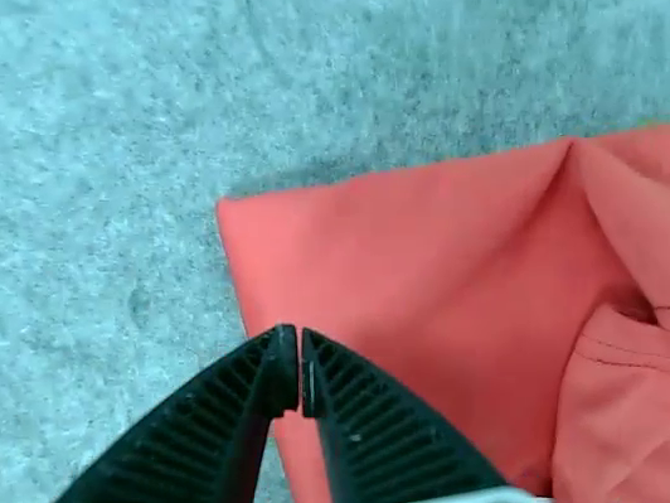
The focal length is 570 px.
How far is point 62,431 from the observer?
0.614ft

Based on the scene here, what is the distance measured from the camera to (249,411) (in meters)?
0.10

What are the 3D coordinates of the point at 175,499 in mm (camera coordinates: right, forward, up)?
(-23, 81, -35)

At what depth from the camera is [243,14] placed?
178 mm

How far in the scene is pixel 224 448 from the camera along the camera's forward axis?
0.304 feet

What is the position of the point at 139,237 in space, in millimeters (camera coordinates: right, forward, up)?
(-62, 181, 4)

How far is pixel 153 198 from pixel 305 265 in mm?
53

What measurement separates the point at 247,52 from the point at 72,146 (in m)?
0.06

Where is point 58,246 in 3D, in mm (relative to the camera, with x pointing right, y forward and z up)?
(-87, 178, 2)

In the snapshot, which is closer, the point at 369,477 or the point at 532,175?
the point at 369,477

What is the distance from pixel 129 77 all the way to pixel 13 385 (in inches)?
4.14

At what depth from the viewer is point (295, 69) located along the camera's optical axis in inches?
7.19

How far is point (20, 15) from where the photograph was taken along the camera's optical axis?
6.74 inches

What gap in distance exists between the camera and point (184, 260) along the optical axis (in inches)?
7.21

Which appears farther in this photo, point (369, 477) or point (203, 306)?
point (203, 306)

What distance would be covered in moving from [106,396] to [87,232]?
54mm

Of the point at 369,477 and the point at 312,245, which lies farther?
the point at 312,245

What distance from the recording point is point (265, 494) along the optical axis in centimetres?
19.8

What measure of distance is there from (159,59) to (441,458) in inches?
5.67

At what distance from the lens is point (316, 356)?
0.12 metres

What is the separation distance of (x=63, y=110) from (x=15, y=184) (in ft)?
0.09
